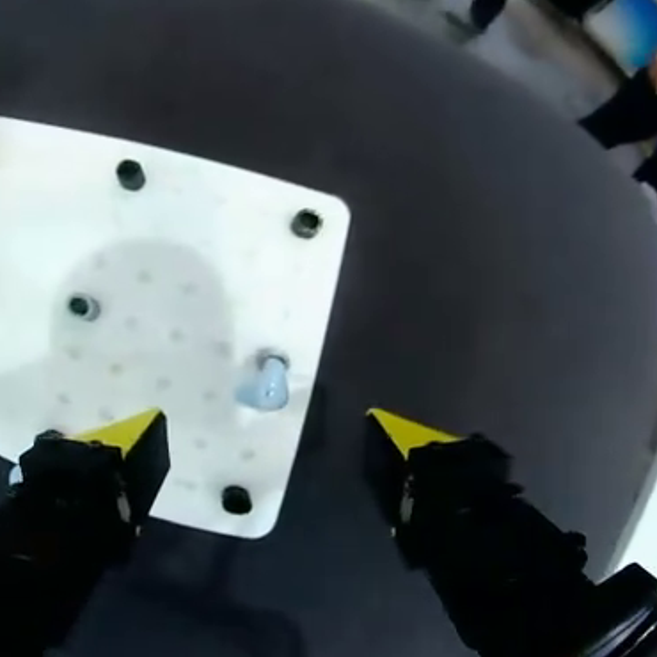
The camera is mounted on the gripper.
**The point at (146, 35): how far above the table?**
0mm

